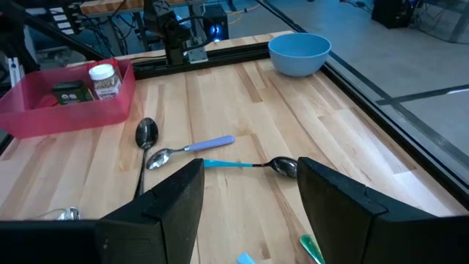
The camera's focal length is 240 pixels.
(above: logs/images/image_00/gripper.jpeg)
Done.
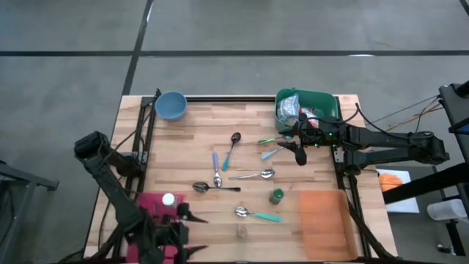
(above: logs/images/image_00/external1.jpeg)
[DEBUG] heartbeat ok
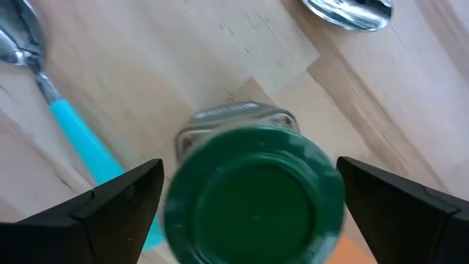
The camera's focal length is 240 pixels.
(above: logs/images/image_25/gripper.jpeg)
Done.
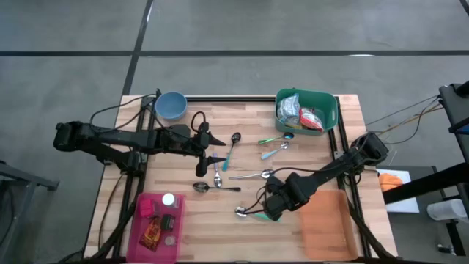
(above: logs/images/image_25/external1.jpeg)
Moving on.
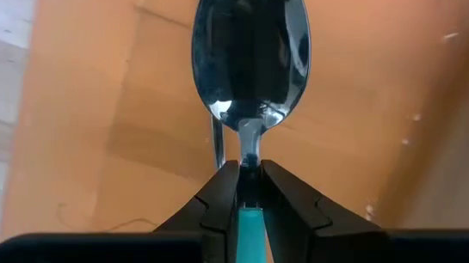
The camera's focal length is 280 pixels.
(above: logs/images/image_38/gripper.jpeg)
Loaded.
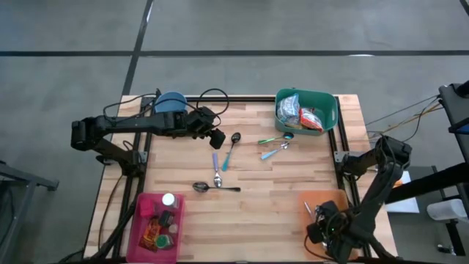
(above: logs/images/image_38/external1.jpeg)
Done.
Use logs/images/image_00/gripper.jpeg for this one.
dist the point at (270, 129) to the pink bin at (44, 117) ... 446 mm
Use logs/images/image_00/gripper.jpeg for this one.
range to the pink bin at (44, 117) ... 467 mm
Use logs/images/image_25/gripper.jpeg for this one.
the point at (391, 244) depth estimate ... 81 mm
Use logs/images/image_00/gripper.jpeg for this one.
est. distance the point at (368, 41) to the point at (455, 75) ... 960 mm
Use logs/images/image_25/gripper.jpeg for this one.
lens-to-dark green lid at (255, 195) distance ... 59 mm
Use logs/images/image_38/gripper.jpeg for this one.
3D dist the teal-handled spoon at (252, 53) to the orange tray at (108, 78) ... 100 mm
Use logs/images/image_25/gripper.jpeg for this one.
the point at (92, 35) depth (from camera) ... 146 mm
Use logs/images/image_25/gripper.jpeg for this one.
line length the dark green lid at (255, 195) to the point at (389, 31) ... 160 mm
